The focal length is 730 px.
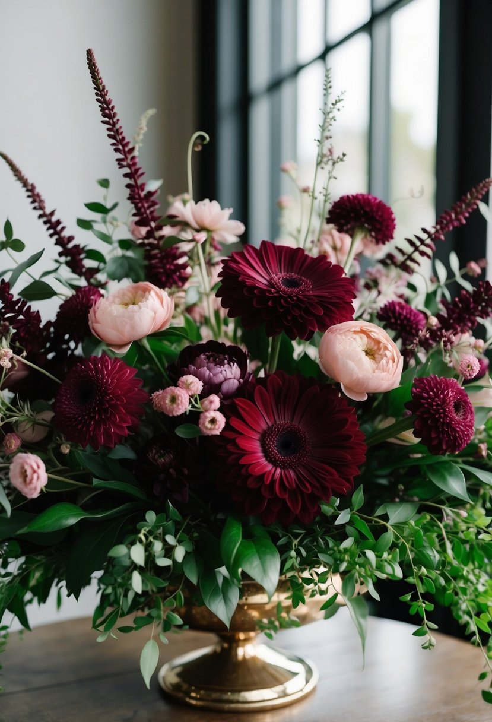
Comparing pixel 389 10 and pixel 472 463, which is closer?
pixel 472 463

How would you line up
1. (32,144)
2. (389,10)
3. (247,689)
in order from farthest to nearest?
(32,144), (389,10), (247,689)

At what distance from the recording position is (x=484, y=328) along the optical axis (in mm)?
1062

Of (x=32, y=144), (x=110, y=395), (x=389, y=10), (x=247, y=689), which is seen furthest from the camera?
(x=32, y=144)

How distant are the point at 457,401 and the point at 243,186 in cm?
138

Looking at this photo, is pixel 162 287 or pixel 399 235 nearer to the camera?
pixel 162 287

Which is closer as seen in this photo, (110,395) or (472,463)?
(110,395)

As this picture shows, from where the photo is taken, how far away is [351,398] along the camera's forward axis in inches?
24.3

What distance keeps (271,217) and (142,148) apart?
1.24 feet

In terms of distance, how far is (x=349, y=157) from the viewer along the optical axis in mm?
1498

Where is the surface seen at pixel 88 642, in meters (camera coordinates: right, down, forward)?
(-0.21, 0.37, 0.97)

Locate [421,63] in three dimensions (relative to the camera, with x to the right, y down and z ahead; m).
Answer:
(0.31, -0.53, 1.29)

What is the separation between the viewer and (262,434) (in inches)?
23.1

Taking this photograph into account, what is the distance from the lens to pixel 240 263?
60 centimetres

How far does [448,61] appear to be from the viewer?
43.7 inches

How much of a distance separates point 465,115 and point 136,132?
56 cm

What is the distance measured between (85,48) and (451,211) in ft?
4.44

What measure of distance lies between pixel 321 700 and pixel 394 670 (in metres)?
0.13

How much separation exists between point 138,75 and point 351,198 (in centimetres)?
135

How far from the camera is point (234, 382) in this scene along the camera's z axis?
1.99ft

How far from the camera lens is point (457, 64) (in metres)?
1.11

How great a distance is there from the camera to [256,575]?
0.54m

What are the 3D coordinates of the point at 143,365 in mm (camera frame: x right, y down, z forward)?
(-104, 5, 740)
